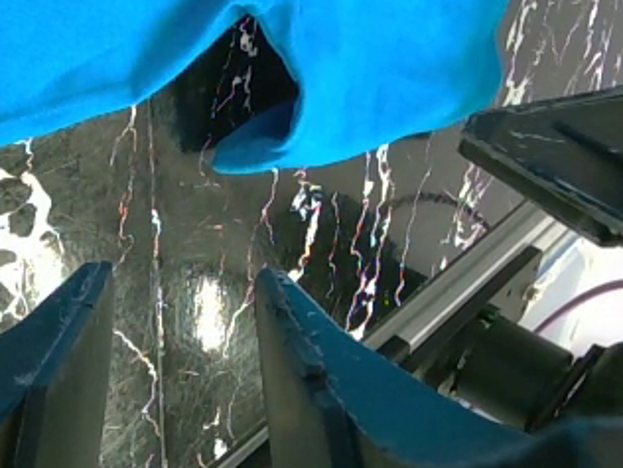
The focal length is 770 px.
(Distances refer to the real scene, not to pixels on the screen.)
From pixel (519, 178) to pixel (278, 354) it is 10.2 inches.
In camera coordinates, pixel (610, 123) has a depth of 12.8 inches.
A string stretched from pixel (612, 447) to pixel (188, 376) would measure 11.0 inches.
